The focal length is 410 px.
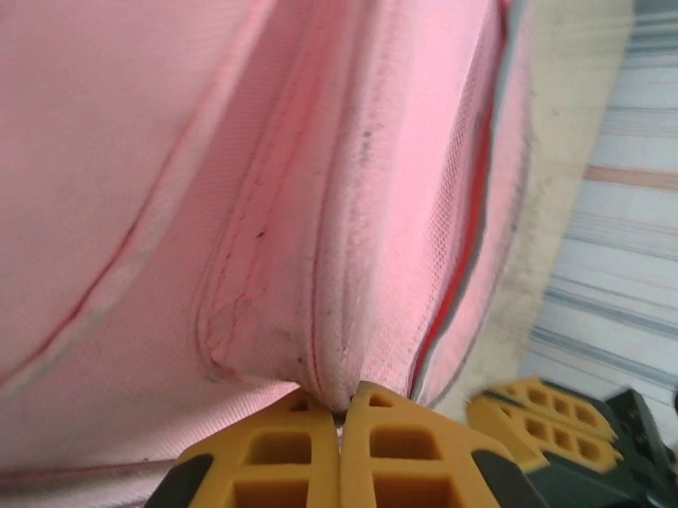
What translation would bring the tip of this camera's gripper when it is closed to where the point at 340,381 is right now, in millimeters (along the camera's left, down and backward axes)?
(0, -10, 17)

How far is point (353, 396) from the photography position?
82mm

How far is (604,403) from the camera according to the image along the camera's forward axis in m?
0.219

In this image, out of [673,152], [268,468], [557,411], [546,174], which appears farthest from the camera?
[673,152]

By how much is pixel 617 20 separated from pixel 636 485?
658 mm

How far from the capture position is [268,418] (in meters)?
0.075

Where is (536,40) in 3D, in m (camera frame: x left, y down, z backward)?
(-0.198, -0.207, -0.401)

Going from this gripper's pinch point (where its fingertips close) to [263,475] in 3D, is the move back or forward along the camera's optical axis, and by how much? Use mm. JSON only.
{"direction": "back", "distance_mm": 34}

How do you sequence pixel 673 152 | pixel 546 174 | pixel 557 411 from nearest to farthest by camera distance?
pixel 557 411
pixel 546 174
pixel 673 152

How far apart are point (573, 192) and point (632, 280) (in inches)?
6.67

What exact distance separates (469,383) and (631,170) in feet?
1.525

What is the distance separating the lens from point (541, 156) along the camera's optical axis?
0.496 m

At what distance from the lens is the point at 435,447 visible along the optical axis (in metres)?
0.066

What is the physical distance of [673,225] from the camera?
627 millimetres

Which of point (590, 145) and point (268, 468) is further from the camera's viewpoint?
point (590, 145)

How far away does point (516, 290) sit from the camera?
22.00 inches

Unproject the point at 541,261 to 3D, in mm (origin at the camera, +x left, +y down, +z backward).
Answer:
(-311, 16, -616)

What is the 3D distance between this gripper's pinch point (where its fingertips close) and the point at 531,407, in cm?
15.3

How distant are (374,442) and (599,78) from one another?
705mm

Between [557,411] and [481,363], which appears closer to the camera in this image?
[557,411]

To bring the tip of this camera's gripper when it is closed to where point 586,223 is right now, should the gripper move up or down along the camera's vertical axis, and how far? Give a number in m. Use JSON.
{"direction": "up", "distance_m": 0.081}

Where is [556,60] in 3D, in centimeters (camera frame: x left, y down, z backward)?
(-24.9, -21.4, -45.8)

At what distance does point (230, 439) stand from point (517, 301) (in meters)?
0.578

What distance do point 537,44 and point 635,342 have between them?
19.33 inches

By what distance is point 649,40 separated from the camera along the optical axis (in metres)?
0.682

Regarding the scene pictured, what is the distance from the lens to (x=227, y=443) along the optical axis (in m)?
0.067

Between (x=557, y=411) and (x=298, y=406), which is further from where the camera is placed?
(x=557, y=411)
